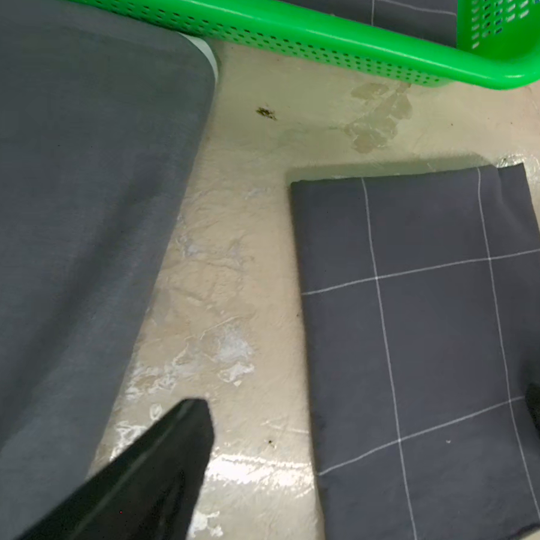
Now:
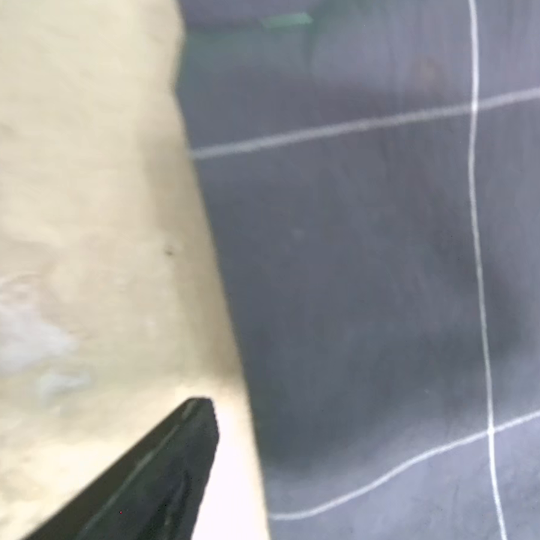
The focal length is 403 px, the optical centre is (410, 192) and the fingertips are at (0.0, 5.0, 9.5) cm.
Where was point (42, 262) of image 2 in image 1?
[249, 312]
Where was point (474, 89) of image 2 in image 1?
[375, 272]
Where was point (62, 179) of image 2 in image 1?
[266, 279]
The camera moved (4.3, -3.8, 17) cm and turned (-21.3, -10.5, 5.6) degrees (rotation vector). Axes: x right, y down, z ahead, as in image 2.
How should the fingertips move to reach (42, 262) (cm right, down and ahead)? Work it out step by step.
Match in image 1: (249, 312)
Lens distortion: small
Corrected for the turn = (249, 312) rotated by (21.3, 10.5, -5.6) degrees = (339, 167)
Shift in x = 339 - 42 = 297 px
Pixels from centre = 339 - 410 = -71 px
Depth = (focal length × move right - pixels from centre × move ahead) / shift = (403 × 4.3 - (-71) × 17) / 297 = (1732.9 - (-1207)) / 297 = 2939.9 / 297 = 9.9 cm
Right of the camera = (x - centre x) × depth / focal length = (42 - 410) × 9.9 / 403 = -9.0 cm
Down from the camera = (y - centre y) × depth / focal length = (262 - 192) × 9.9 / 403 = 1.7 cm
From the fingertips = (right, down, depth) - fingertips = (-9.0, 1.7, 9.9) - (0.0, 5.0, 9.5) = (-9.0, -3.3, 0.4) cm
Would the fingertips close on that exact spot? no
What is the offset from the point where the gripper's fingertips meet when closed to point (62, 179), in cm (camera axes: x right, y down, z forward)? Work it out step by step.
Match in image 1: (266, 279)
Lens distortion: small
Corrected for the turn = (266, 279) rotated by (21.3, 10.5, -5.6) degrees = (348, 136)
Shift in x = 348 - 62 = 286 px
Pixels from centre = 348 - 410 = -62 px
Depth = (focal length × move right - pixels from centre × move ahead) / shift = (403 × 4.3 - (-62) × 17) / 286 = (1732.9 - (-1054)) / 286 = 2786.9 / 286 = 9.7 cm
Right of the camera = (x - centre x) × depth / focal length = (62 - 410) × 9.7 / 403 = -8.4 cm
Down from the camera = (y - centre y) × depth / focal length = (179 - 192) × 9.7 / 403 = -0.3 cm
From the fingertips = (right, down, depth) - fingertips = (-8.4, -0.3, 9.7) - (0.0, 5.0, 9.5) = (-8.4, -5.3, 0.2) cm
Would the fingertips close on that exact spot? no
